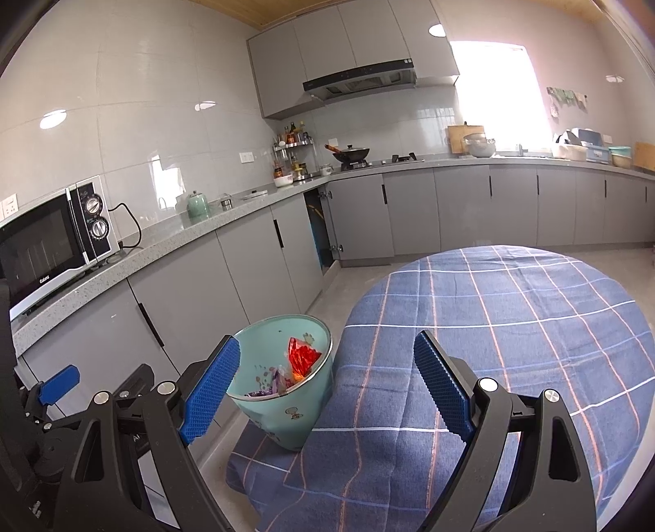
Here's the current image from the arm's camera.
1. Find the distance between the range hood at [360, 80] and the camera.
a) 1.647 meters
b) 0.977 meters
a) 1.647 meters
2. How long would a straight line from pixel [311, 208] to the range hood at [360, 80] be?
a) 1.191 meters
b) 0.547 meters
a) 1.191 meters
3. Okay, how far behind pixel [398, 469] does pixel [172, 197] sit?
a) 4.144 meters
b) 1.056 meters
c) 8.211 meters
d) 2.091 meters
b) 1.056 meters
